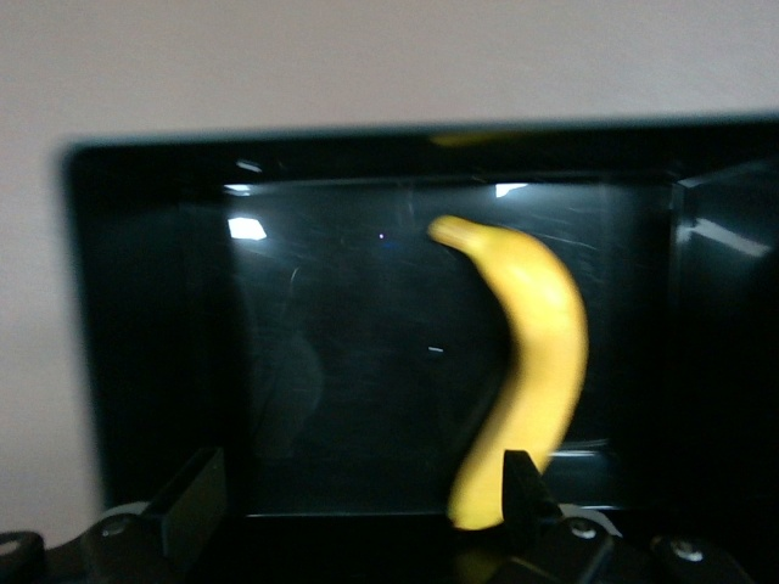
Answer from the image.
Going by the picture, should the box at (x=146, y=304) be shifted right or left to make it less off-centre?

right

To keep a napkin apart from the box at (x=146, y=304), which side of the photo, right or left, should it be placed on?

right

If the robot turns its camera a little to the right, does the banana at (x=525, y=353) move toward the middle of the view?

yes

